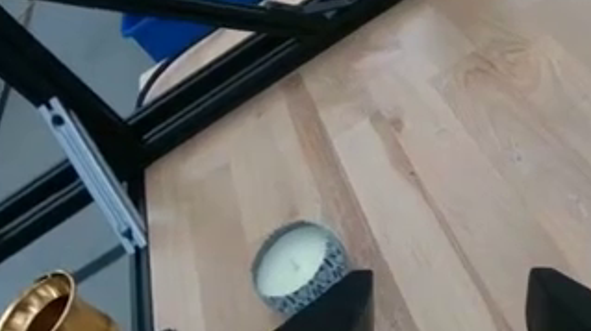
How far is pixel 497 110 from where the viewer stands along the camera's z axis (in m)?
0.42

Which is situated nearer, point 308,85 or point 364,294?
point 364,294

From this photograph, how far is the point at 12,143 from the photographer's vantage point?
309.7 centimetres

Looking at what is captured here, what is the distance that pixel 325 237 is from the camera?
38.3cm

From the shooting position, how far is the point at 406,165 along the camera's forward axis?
0.43 metres

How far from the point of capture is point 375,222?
1.354 feet

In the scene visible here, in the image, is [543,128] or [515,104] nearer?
[543,128]

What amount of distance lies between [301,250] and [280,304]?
0.04 metres

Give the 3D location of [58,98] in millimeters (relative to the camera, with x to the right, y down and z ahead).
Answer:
(-202, -57, 562)

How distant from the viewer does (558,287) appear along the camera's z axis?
0.09 meters

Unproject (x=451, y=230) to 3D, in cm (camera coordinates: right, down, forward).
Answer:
(10.0, 4.1, 37.2)

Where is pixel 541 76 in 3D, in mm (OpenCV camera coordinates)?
(177, -65, 412)

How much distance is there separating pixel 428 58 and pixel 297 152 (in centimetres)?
13.6

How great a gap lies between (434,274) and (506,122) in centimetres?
12.4

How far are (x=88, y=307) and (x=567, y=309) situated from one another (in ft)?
0.57

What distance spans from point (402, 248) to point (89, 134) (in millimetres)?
336

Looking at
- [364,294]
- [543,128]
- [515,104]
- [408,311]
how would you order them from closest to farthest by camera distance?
[364,294], [408,311], [543,128], [515,104]

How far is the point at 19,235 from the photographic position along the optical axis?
0.65 meters

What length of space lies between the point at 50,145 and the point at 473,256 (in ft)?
9.04

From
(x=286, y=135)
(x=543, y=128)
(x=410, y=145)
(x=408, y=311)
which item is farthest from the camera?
(x=286, y=135)

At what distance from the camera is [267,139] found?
0.55 m

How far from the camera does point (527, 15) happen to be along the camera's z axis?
463 mm

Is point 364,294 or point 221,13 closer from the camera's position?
point 364,294
